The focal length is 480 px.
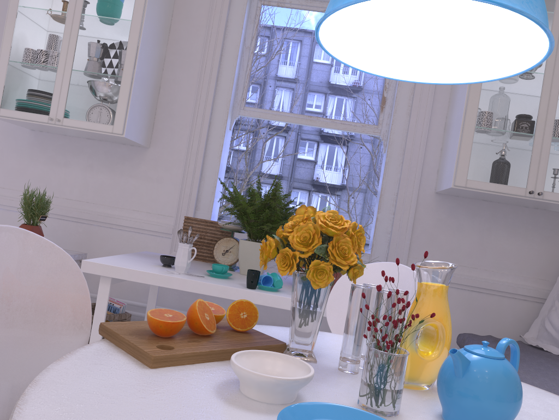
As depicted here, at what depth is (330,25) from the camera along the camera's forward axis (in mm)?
1318

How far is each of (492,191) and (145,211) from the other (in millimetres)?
2041

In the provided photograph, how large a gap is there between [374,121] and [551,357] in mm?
1649

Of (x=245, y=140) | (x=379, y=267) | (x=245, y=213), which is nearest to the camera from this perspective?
(x=379, y=267)

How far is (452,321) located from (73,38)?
2740 millimetres

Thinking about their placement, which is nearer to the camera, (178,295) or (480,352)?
(480,352)

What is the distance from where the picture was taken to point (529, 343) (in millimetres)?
2589

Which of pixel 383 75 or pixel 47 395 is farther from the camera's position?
pixel 383 75

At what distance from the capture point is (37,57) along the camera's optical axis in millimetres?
2761

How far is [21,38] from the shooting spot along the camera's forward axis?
277 cm

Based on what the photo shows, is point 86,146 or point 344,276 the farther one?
point 86,146

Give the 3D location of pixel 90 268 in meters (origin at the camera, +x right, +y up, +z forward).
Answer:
(-0.80, -0.25, 2.05)

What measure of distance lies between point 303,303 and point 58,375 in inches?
19.9

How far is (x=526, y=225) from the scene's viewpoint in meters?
2.86

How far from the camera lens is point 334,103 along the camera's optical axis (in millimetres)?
3135

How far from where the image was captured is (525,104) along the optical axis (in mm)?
2497

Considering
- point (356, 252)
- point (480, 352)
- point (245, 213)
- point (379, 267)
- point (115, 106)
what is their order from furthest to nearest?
point (115, 106) → point (245, 213) → point (379, 267) → point (356, 252) → point (480, 352)

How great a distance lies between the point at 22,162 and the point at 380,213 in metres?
2.34

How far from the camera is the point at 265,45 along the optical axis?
3192 mm

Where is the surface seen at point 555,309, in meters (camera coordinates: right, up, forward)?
(1.48, -0.53, 2.59)

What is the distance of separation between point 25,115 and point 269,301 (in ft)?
6.07

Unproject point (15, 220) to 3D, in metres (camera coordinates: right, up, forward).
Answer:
(-1.72, -0.07, 3.16)

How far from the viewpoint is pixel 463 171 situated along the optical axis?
252cm
